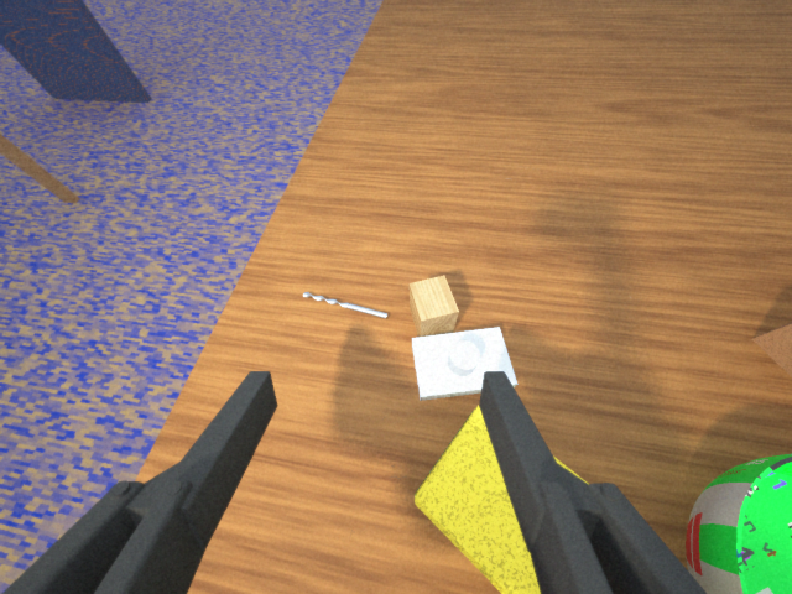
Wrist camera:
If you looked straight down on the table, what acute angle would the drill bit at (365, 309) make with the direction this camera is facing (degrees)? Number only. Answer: 67
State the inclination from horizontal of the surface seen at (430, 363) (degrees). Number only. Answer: 0
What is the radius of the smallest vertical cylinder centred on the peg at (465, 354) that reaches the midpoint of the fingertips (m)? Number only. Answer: 0.056
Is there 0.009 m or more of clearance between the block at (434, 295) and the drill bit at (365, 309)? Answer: Yes.
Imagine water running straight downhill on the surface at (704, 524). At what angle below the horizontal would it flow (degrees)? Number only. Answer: 80
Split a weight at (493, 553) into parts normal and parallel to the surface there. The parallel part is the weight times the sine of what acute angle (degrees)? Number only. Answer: 0
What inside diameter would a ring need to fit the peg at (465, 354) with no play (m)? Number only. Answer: 0.018
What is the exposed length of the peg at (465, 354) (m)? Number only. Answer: 0.016
